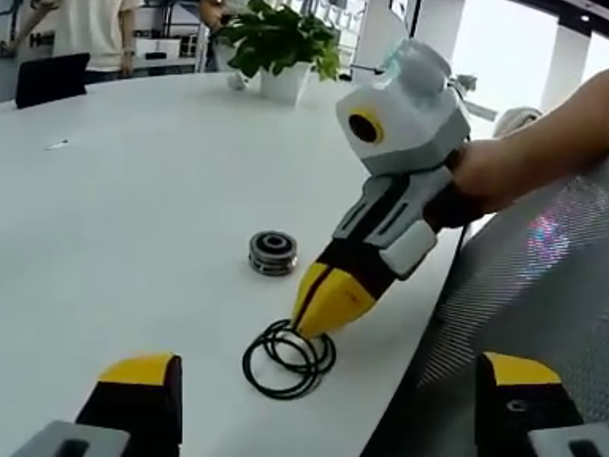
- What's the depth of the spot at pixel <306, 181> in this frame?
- ~459 millimeters
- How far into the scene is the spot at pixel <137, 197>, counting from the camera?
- ~349 millimeters
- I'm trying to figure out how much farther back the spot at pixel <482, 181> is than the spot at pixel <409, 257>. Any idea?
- ~29 millimeters
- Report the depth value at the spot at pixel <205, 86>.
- ~1022 millimeters
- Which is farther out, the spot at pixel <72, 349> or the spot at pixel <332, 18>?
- the spot at pixel <332, 18>
